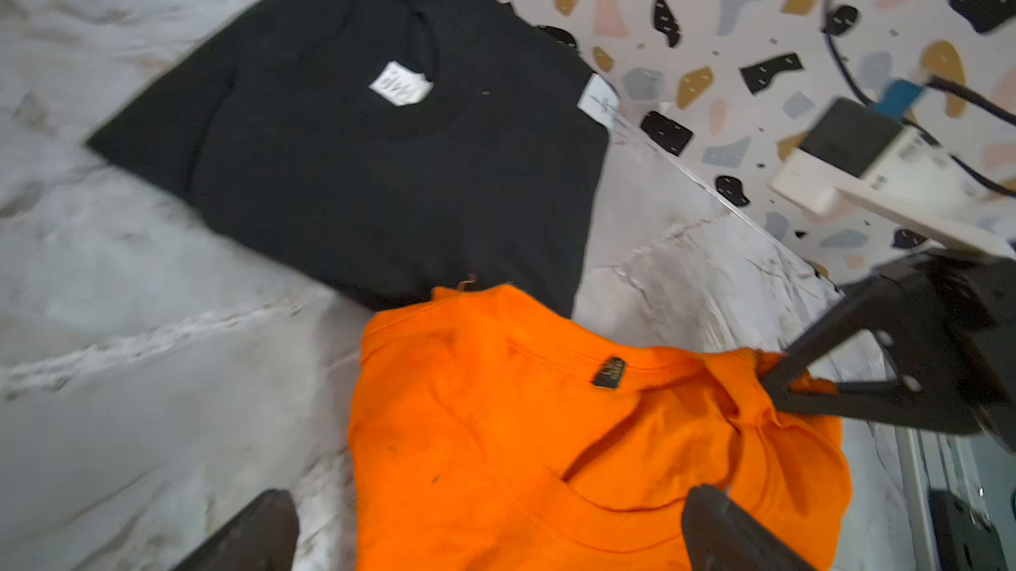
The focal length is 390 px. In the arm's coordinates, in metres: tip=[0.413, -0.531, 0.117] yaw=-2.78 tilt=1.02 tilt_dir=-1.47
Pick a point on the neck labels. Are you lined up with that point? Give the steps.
Neck labels: pixel (400, 83)
Where the gripper would land if it went straight down: (425, 506)
Error right in the picture ≈ -0.034 m
Error up in the picture ≈ 0.214 m
Picture right, in the arm's axes = (cos(yaw), sin(yaw)) = (cos(-2.78), sin(-2.78)) = (-0.935, -0.354)
Picture up, in the arm's axes = (-sin(yaw), cos(yaw)) = (0.354, -0.935)
Move = error right · picture right + error up · picture up = -0.034 · (-0.935, -0.354) + 0.214 · (0.354, -0.935) = (0.108, -0.188) m
New position = tip + move = (0.413, -0.531) + (0.108, -0.188) = (0.521, -0.719) m
Length of the move = √(0.108² + (-0.188)²) = 0.217 m
Lined up (within 0.02 m)? 0.217 ≥ 0.02, so no
